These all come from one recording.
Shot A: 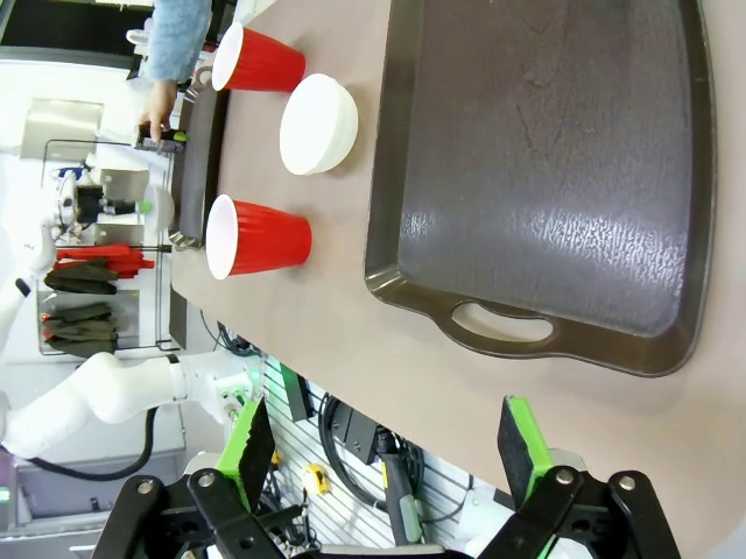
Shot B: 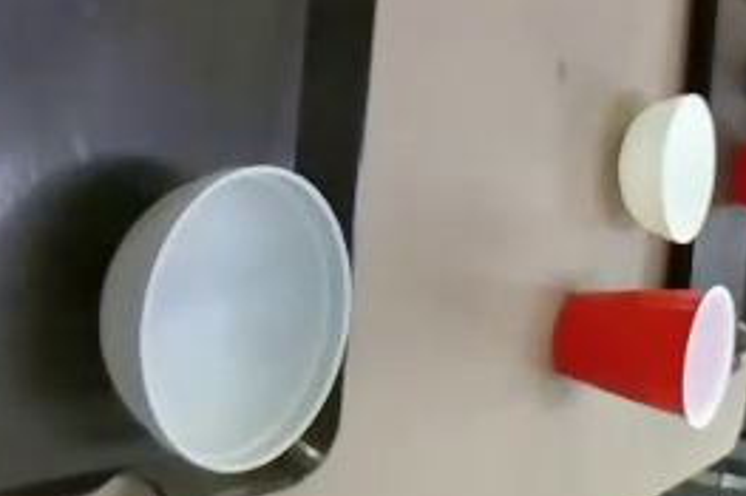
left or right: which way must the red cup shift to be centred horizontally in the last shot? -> left
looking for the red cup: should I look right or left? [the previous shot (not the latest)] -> left
